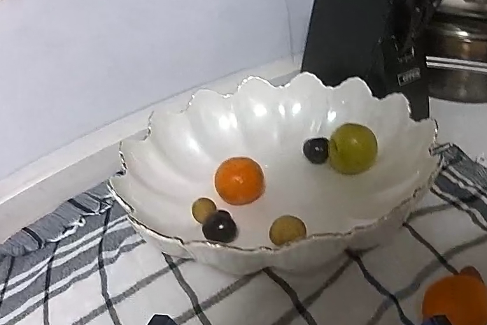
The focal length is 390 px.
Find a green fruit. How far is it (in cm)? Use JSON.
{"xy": [351, 144], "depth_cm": 35.4}
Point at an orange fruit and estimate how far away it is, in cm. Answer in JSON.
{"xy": [237, 176], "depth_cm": 33.8}
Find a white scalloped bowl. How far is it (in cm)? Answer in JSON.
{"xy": [262, 122], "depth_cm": 43.5}
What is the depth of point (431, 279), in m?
0.280
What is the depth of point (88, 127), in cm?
39.3
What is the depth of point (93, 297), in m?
0.290
